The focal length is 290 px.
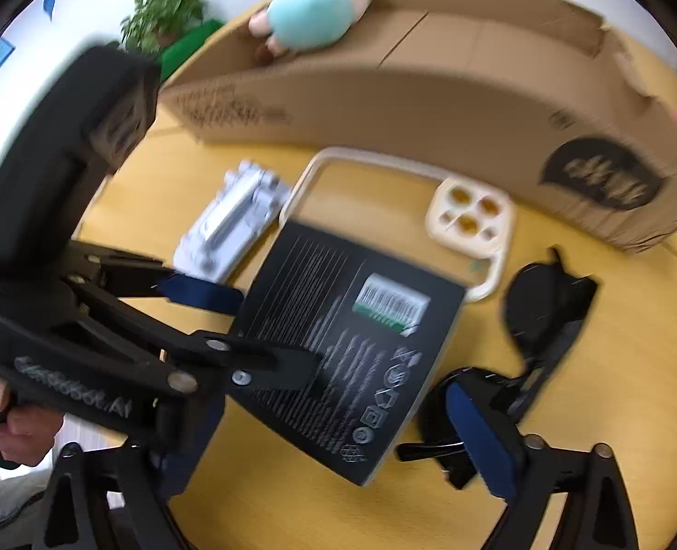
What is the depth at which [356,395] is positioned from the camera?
0.342 ft

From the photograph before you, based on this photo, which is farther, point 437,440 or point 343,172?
point 343,172

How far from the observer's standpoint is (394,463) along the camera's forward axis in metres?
0.126

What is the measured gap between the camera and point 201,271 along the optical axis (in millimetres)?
192

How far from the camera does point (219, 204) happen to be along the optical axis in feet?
0.653

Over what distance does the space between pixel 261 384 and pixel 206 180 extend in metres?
0.232

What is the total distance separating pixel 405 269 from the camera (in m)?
0.115

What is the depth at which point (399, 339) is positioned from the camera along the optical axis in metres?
0.107

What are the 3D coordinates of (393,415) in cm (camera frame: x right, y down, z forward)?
(2.1, 5.3, 9.8)

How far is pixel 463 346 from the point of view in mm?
136

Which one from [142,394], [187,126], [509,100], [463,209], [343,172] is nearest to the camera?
[142,394]

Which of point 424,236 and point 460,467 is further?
point 424,236

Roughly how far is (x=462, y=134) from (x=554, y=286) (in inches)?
3.73

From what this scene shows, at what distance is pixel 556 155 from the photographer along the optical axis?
0.101 metres

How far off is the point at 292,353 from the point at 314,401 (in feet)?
0.092

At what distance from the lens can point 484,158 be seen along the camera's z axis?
13.7 cm

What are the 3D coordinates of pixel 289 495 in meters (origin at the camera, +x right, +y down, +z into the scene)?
(-0.031, 0.135, 0.135)

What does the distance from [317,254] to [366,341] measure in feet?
0.149

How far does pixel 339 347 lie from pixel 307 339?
15mm

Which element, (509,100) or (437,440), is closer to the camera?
(509,100)

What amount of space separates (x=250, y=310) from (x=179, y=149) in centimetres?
29.3

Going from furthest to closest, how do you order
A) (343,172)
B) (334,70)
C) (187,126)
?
(187,126), (343,172), (334,70)

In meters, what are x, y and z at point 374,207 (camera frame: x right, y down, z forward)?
(0.023, -0.044, 0.179)
